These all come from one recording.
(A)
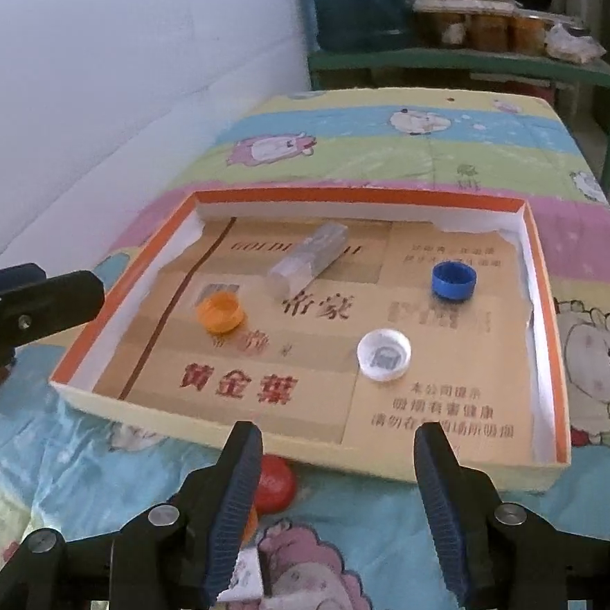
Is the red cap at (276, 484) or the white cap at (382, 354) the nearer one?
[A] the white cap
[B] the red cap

B

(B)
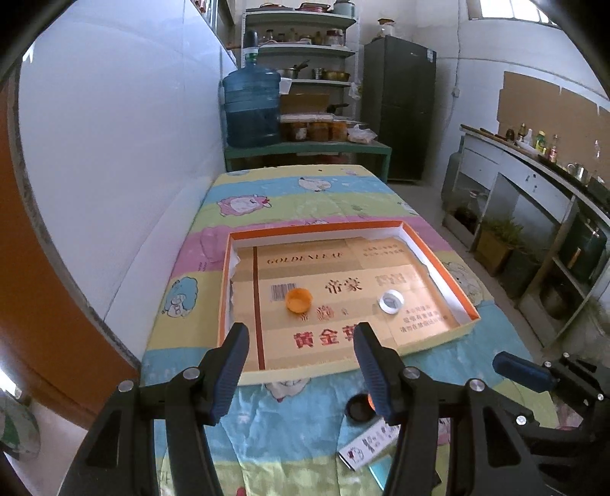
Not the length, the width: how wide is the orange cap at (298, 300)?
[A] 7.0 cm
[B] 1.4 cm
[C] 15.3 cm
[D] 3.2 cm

D

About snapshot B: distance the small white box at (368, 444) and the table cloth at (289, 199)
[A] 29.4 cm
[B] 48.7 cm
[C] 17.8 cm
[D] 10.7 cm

B

